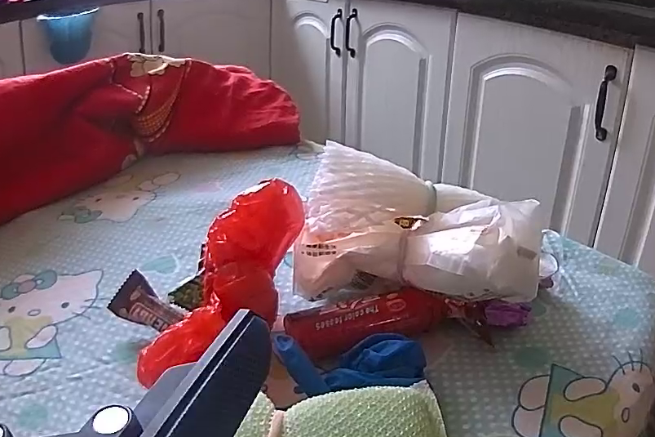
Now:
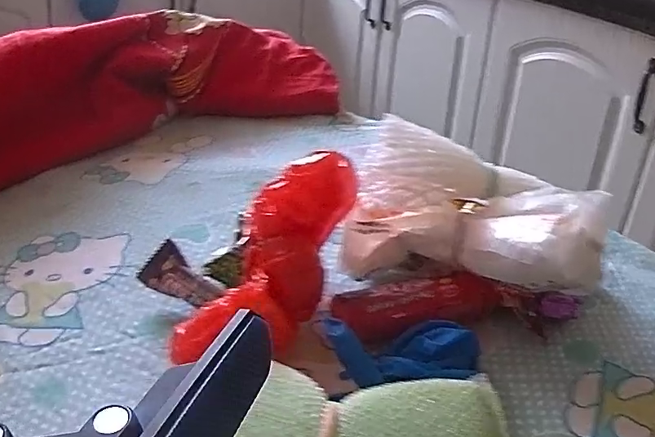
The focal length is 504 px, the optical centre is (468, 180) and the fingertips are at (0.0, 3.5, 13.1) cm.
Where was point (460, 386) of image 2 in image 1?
[399, 393]
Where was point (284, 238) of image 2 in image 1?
[235, 264]
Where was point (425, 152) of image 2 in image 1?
[365, 175]
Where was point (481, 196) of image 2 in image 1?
[422, 213]
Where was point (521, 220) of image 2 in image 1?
[454, 234]
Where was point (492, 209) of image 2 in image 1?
[431, 225]
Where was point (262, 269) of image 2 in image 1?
[217, 293]
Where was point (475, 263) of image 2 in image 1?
[417, 277]
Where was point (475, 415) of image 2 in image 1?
[413, 419]
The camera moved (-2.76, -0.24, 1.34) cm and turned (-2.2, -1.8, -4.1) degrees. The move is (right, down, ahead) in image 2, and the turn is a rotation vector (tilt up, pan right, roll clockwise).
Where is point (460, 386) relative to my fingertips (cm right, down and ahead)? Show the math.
In image 1: (399, 393)
Lens distortion: too large to triangulate
Estimated depth ~ 20.3 cm
Right of the camera ~ -0.4 cm
Down from the camera ~ 8.8 cm
Offset = (right, down, depth) - fingertips = (-0.4, 8.8, 20.3) - (0.0, 3.5, 13.1) = (-0.4, 5.3, 7.2) cm
If I closed now, would that point be between the fingertips? no
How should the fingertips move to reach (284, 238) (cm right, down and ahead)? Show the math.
In image 1: (235, 264)
Lens distortion: too large to triangulate
Estimated depth ~ 24.8 cm
Right of the camera ~ -9.6 cm
Down from the camera ~ 3.0 cm
Offset = (right, down, depth) - fingertips = (-9.6, 3.0, 24.8) - (0.0, 3.5, 13.1) = (-9.6, -0.5, 11.7) cm
If I closed now, would that point be between the fingertips? no
